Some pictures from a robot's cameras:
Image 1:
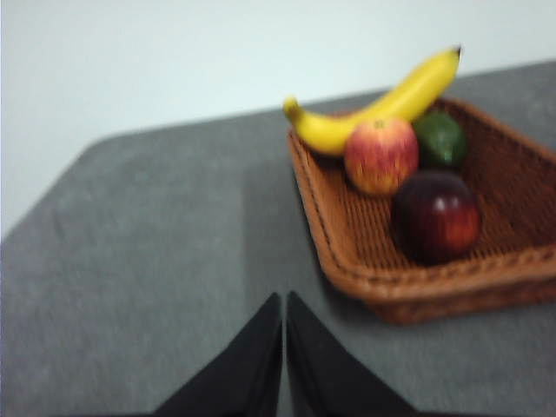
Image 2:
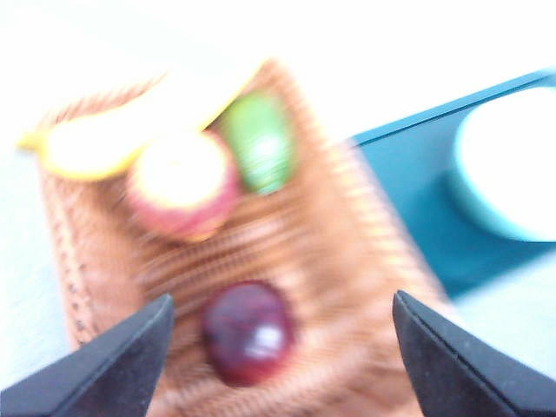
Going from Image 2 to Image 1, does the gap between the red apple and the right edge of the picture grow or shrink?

shrink

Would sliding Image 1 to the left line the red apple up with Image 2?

yes

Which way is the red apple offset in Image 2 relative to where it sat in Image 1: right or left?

left

